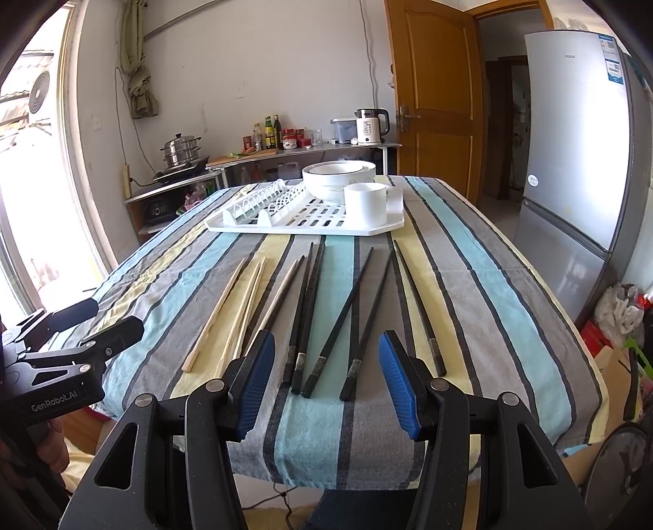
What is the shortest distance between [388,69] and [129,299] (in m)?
2.15

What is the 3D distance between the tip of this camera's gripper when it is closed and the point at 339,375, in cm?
7.9

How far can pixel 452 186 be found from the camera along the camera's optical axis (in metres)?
1.69

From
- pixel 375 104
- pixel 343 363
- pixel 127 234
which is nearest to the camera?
pixel 343 363

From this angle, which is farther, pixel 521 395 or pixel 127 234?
pixel 127 234

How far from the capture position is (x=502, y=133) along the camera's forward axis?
2.18 meters

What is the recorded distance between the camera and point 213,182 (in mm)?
1386

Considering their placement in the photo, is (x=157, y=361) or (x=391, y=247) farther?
(x=391, y=247)

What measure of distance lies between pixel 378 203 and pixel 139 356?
1.255 ft

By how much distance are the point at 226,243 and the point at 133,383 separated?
0.958ft

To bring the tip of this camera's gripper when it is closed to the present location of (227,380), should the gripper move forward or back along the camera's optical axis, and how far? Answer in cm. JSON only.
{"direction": "back", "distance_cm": 4.9}

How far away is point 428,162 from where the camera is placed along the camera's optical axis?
5.140 ft

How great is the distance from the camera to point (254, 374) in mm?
87

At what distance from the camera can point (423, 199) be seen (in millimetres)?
529

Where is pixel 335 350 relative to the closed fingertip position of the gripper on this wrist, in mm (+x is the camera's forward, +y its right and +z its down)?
(85, 9, 31)

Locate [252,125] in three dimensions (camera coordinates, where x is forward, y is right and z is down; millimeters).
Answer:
(1577, -532, -1103)

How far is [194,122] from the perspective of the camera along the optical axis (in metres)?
1.48

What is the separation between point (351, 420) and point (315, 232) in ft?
0.95

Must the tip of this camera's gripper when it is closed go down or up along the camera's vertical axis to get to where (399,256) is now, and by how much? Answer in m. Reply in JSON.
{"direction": "up", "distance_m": 0.060}

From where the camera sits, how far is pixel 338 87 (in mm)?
1502

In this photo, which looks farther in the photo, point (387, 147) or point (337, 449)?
point (387, 147)

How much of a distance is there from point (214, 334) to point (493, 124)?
3.42 metres

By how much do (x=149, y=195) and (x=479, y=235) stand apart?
67.23 inches

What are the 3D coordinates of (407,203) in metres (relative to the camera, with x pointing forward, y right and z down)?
(0.513, 0.182, -0.154)

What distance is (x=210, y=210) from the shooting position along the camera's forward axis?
0.60m

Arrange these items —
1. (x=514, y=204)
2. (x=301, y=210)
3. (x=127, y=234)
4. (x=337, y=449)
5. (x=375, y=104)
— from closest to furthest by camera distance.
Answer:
(x=337, y=449), (x=301, y=210), (x=127, y=234), (x=375, y=104), (x=514, y=204)

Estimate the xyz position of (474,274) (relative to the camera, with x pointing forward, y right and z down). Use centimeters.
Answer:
(28.7, 19.6, 0.1)
